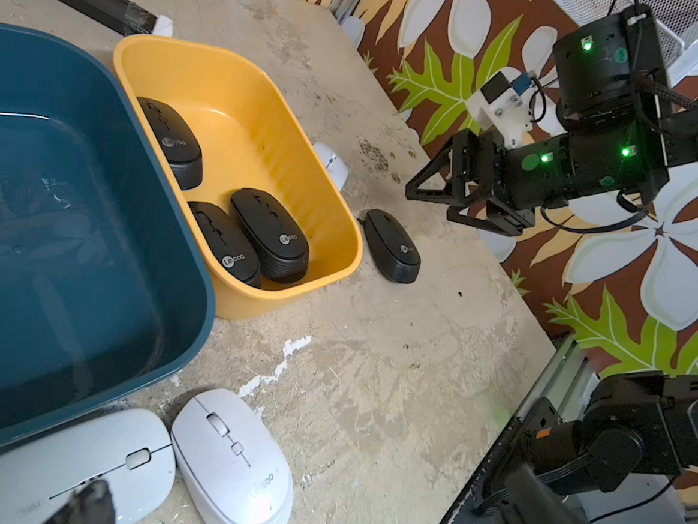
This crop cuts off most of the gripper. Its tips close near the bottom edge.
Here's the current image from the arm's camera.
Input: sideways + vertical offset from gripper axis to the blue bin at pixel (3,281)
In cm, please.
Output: left by 19.5 / down by 2.9
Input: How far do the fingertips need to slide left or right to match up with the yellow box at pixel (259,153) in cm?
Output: left by 6.3
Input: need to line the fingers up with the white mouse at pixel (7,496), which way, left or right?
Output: left
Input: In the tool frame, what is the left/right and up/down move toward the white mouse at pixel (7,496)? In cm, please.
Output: left by 14.3 / down by 8.1
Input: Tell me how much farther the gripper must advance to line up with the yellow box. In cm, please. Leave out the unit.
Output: 38.1
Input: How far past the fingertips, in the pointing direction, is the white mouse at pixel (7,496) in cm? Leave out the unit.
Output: 6.0
